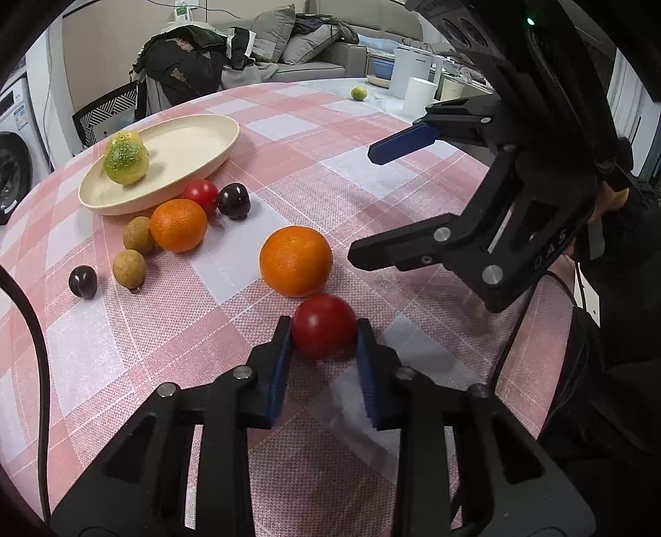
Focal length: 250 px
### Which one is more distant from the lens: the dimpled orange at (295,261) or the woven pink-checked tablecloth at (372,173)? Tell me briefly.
The woven pink-checked tablecloth is the farther one.

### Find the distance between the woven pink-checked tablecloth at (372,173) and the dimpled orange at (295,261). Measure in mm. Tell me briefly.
~177 mm

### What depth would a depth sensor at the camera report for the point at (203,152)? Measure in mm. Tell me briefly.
It's roughly 277 mm from the lens.

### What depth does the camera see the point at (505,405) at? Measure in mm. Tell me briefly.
Roughly 54 mm.

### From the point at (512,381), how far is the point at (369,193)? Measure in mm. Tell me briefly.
~209 mm

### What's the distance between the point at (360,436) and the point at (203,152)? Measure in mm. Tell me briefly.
Straight line: 333 mm.

